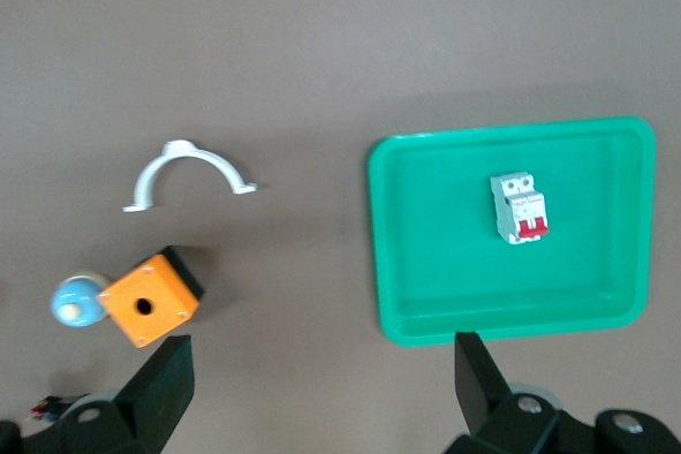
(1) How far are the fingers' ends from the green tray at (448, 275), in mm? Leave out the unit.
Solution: 426
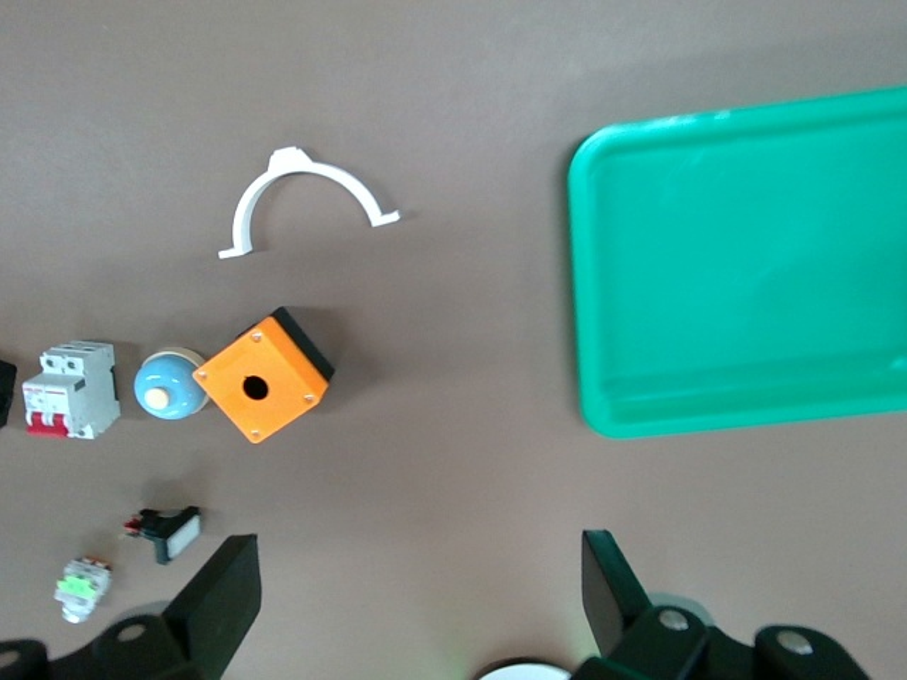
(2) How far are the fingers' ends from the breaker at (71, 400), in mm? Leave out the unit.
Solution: 416
